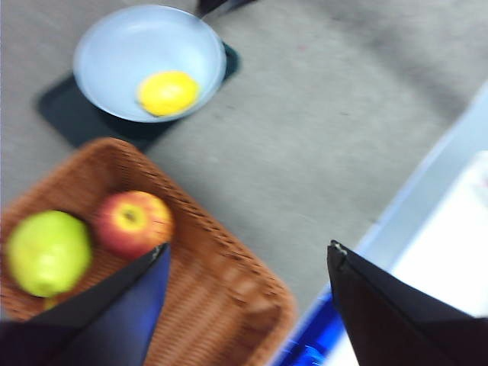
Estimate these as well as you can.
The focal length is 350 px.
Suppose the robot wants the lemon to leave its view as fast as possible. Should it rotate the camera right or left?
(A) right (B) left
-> (A) right
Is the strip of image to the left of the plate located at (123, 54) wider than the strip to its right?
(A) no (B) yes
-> (A) no
